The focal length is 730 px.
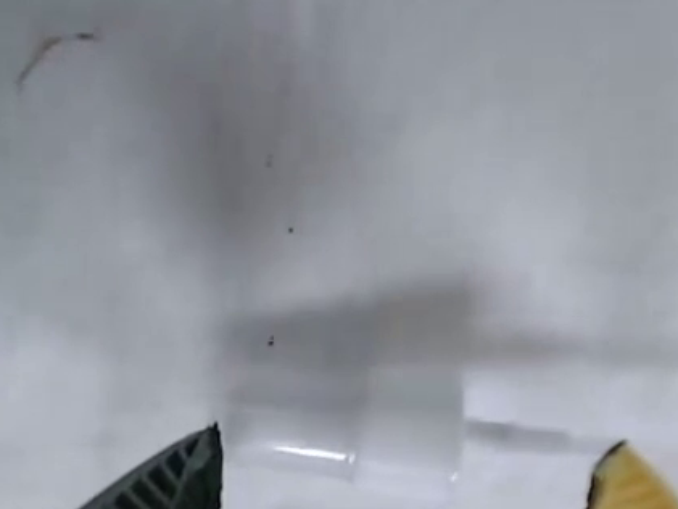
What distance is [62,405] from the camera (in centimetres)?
12.5

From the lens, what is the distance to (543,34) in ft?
0.33

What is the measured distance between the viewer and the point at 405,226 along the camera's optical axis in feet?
0.36

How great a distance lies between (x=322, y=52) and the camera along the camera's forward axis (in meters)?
0.10

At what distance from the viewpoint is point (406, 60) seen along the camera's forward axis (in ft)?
0.33

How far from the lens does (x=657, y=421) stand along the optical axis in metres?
0.13

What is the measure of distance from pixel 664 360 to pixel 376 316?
4.7 centimetres

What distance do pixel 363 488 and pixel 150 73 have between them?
0.08 m

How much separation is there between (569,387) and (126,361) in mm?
75

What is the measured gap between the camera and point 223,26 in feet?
0.32

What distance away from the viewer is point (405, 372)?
122mm

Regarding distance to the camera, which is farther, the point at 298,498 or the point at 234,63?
the point at 298,498

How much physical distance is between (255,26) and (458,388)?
2.64 inches

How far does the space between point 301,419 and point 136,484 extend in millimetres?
36

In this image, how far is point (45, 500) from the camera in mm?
135

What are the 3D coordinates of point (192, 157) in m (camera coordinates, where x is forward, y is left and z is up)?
(0.106, 0.021, 0.014)

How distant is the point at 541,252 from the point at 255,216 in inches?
1.72

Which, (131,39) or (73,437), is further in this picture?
(73,437)

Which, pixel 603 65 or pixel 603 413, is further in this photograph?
pixel 603 413

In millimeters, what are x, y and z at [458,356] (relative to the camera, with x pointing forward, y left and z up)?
(122, -20, -17)

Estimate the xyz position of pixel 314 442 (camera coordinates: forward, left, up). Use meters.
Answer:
(0.129, 0.004, -0.034)
